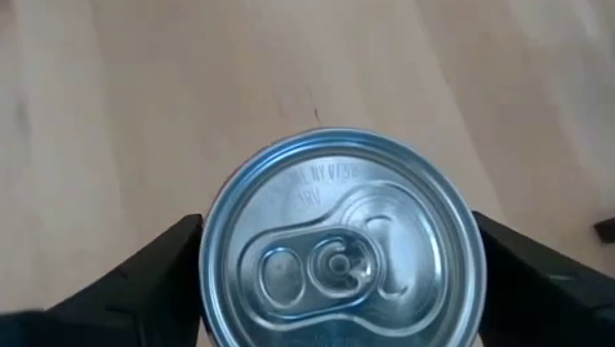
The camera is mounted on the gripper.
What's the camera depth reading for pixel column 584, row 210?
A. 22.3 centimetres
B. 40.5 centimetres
A
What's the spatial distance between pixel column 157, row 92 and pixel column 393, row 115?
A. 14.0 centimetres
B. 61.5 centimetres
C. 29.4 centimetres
A
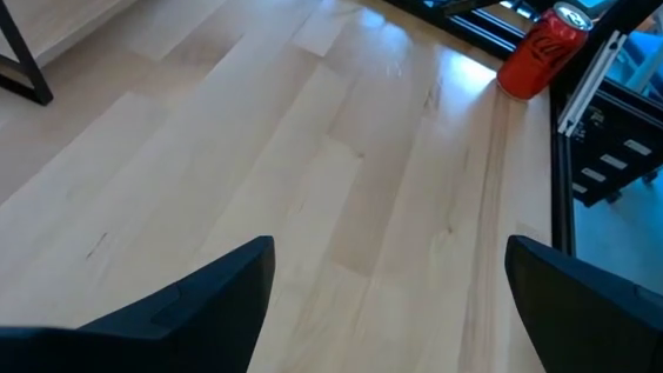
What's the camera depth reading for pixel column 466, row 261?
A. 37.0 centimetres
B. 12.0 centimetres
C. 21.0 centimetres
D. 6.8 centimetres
A
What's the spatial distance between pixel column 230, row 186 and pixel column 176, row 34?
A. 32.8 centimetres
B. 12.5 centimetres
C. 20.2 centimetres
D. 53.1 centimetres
C
